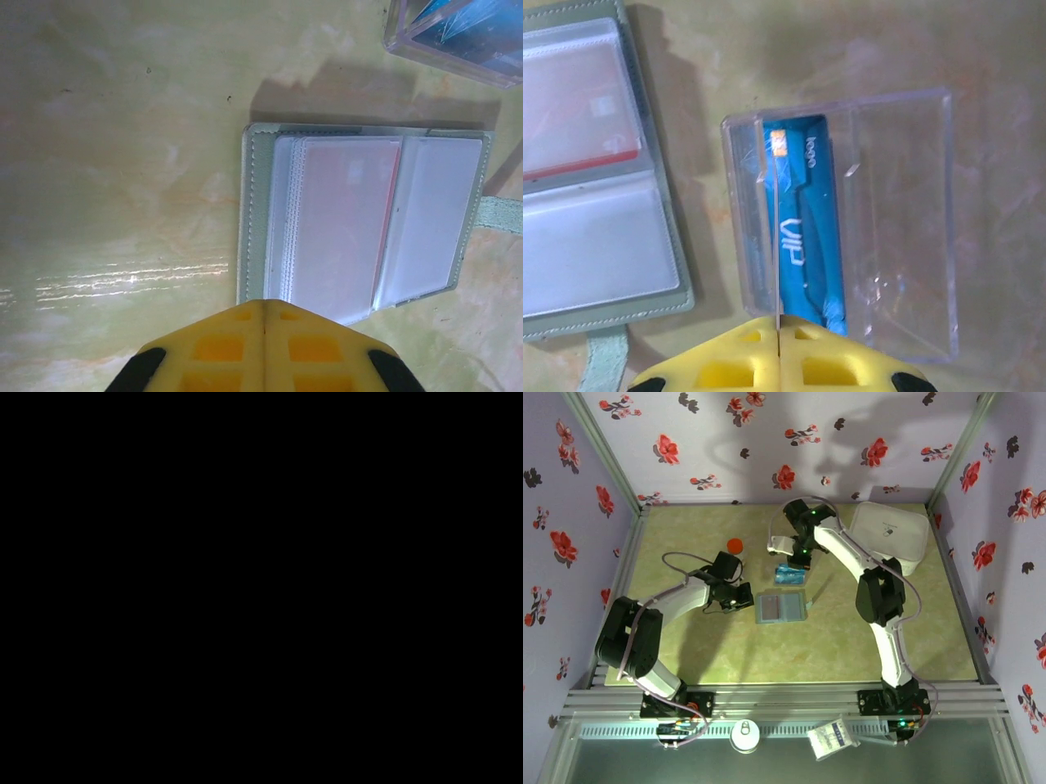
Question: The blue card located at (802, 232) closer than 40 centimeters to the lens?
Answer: yes

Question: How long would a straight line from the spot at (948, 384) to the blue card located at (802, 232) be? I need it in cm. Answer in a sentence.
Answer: The actual distance between the spot at (948, 384) and the blue card located at (802, 232) is close to 14.2 centimeters.

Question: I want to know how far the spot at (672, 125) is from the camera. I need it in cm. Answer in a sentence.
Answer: Relative to the camera, the spot at (672, 125) sits at a depth of 18.2 centimeters.

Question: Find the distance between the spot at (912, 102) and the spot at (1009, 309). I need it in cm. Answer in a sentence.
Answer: distance from the spot at (912, 102) to the spot at (1009, 309) is roughly 13.0 centimeters

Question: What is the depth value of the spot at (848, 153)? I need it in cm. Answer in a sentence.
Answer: Along the camera's viewing axis, the spot at (848, 153) is 19.1 centimeters out.

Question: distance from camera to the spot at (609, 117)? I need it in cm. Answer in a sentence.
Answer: In camera coordinates, the spot at (609, 117) has a depth of 17.0 centimeters.

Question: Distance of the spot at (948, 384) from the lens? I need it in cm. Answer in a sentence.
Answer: The spot at (948, 384) appears at a camera distance of 21.8 centimeters.

